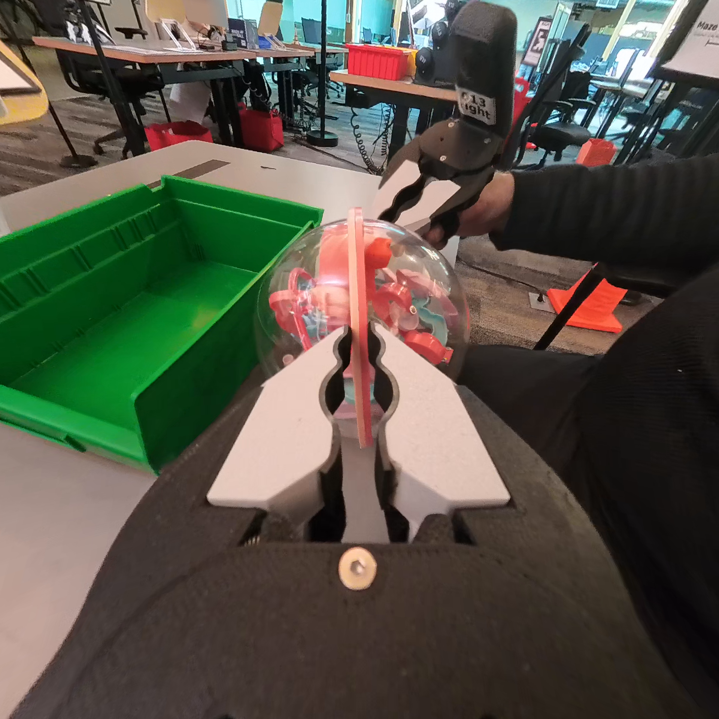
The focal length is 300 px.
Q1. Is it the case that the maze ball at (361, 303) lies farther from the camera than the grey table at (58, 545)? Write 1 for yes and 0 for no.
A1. 0

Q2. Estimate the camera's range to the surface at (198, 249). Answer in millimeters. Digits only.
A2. 423

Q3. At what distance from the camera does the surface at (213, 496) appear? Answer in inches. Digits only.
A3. 2.5

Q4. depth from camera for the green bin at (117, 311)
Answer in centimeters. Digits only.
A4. 34.4

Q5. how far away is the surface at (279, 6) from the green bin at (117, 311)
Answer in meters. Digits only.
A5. 3.956

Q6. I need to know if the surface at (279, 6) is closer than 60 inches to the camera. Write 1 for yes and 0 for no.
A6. 0

